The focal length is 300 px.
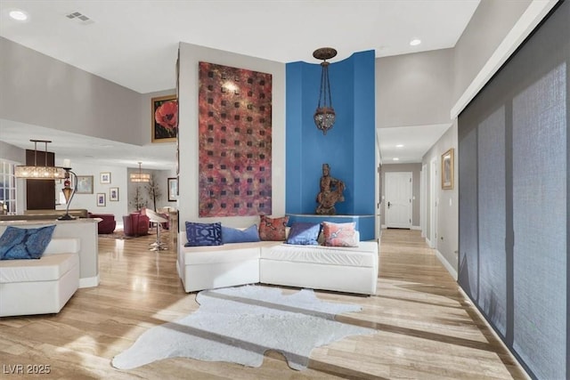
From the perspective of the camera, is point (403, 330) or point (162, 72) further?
point (162, 72)

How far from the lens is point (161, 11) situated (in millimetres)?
3607

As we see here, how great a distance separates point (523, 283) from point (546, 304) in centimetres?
33

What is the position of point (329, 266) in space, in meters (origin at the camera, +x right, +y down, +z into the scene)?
(0.57, 0.97, 3.79)

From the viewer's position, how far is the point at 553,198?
1748 millimetres

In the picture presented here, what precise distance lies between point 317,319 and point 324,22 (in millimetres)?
3595

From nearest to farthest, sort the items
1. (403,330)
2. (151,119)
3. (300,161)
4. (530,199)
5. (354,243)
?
(530,199), (403,330), (354,243), (300,161), (151,119)

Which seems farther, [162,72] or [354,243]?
[162,72]

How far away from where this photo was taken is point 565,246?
5.41ft

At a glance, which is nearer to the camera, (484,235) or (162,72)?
(484,235)

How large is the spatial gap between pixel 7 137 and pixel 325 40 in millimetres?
5861

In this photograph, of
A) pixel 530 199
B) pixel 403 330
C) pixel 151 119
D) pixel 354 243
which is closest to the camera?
pixel 530 199

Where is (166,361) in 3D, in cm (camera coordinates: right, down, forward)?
(-88, 127, 220)

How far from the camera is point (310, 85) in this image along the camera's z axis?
17.2 feet

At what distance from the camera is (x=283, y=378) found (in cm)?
202

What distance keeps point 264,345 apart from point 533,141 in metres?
2.47

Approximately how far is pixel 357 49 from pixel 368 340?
4.16m

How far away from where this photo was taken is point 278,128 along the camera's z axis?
515 centimetres

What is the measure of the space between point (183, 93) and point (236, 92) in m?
0.82

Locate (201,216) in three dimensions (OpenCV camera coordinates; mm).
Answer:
(-1286, 413, 4598)

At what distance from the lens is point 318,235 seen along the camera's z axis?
14.5 feet

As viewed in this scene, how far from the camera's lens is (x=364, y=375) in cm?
204

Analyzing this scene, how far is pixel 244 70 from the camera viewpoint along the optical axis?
4883mm
